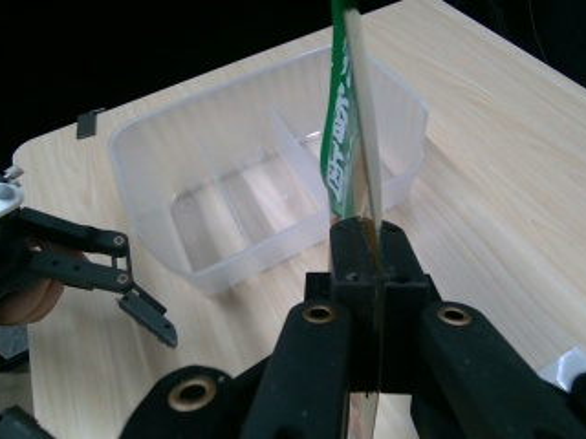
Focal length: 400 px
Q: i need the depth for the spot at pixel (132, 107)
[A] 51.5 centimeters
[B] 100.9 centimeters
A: A
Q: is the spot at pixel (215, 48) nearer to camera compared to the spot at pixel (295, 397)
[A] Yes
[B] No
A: B
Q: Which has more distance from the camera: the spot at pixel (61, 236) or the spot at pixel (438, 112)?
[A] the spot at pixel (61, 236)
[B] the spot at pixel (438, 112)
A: B
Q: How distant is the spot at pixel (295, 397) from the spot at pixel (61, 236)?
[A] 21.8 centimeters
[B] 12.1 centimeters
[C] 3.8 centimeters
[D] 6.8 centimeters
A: A
